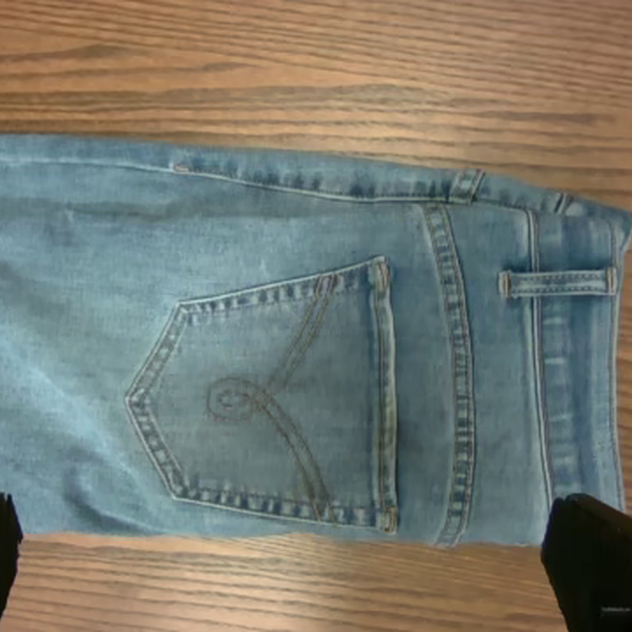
Operator: Between saying the jeans at column 199, row 341 is on the photo's right and saying it is on the photo's left, which is accurate, the first or the second?
Robot: the second
Operator: To shove the jeans at column 199, row 341 toward the middle of the image, which side of it do you press on, left or right?
Robot: left
